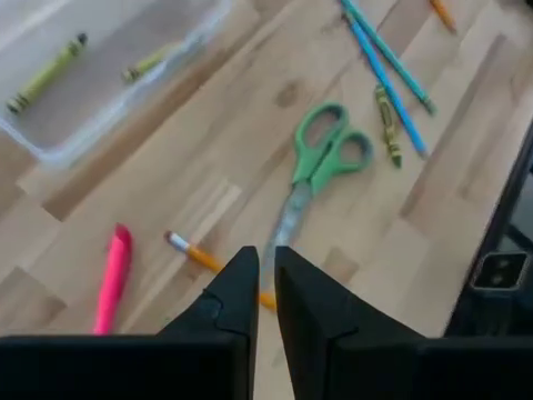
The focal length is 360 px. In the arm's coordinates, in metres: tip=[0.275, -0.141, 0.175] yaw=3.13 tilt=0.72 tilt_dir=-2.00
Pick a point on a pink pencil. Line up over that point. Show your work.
Pink pencil: pixel (121, 240)
Spot straight below the gripper: (171, 295)
Error right in the image ≈ -0.039 m
Error up in the image ≈ 0.038 m
Image right, in the arm's axes = (cos(yaw), sin(yaw)) = (cos(3.13), sin(3.13)) = (-1.000, 0.012)
Image up, in the arm's axes = (-sin(yaw), cos(yaw)) = (-0.012, -1.000)
Move = error right × image right + error up × image up = -0.039 × (-1.000, 0.012) + 0.038 × (-0.012, -1.000) = (0.039, -0.038) m
Target = tip + move = (0.275, -0.141) + (0.039, -0.038) = (0.314, -0.179) m
Distance to move = √(0.039² + (-0.038)²) = 0.054 m
Lined up before moving (within 0.02 m)? 0.054 ≥ 0.02, so no
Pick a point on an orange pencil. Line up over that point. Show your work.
Orange pencil: pixel (173, 238)
Spot straight below the gripper: (171, 295)
Error right in the image ≈ -0.001 m
Error up in the image ≈ 0.042 m
Image right, in the arm's axes = (cos(yaw), sin(yaw)) = (cos(3.13), sin(3.13)) = (-1.000, 0.012)
Image up, in the arm's axes = (-sin(yaw), cos(yaw)) = (-0.012, -1.000)
Move = error right × image right + error up × image up = -0.001 × (-1.000, 0.012) + 0.042 × (-0.012, -1.000) = (0.000, -0.042) m
Target = tip + move = (0.275, -0.141) + (0.000, -0.042) = (0.275, -0.183) m
Distance to move = √(0.000² + (-0.042)²) = 0.042 m
Lined up before moving (within 0.02 m)? 0.042 ≥ 0.02, so no
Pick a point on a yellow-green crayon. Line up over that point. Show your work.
Yellow-green crayon: pixel (30, 92)
Spot straight below the gripper: (171, 295)
Error right in the image ≈ -0.118 m
Error up in the image ≈ 0.150 m
Image right, in the arm's axes = (cos(yaw), sin(yaw)) = (cos(3.13), sin(3.13)) = (-1.000, 0.012)
Image up, in the arm's axes = (-sin(yaw), cos(yaw)) = (-0.012, -1.000)
Move = error right × image right + error up × image up = -0.118 × (-1.000, 0.012) + 0.150 × (-0.012, -1.000) = (0.116, -0.151) m
Target = tip + move = (0.275, -0.141) + (0.116, -0.151) = (0.391, -0.292) m
Distance to move = √(0.116² + (-0.151)²) = 0.190 m
Lined up before moving (within 0.02 m)? 0.190 ≥ 0.02, so no
